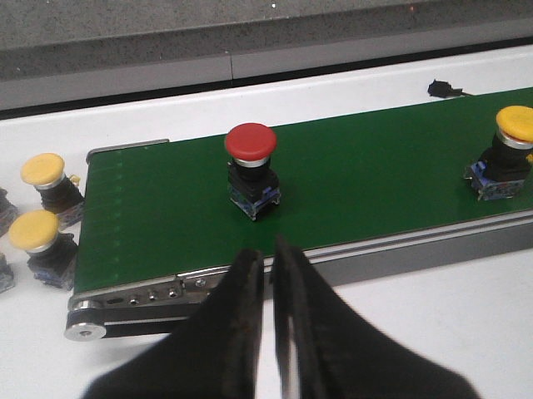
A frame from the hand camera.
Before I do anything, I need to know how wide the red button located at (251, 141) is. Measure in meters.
about 0.037 meters
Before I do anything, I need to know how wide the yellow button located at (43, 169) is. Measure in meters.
about 0.036 meters
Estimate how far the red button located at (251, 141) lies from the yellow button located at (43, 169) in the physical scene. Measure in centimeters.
about 21.3 centimeters
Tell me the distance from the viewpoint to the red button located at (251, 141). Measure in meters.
about 0.293 meters
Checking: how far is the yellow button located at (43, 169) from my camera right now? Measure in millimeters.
about 379 millimeters
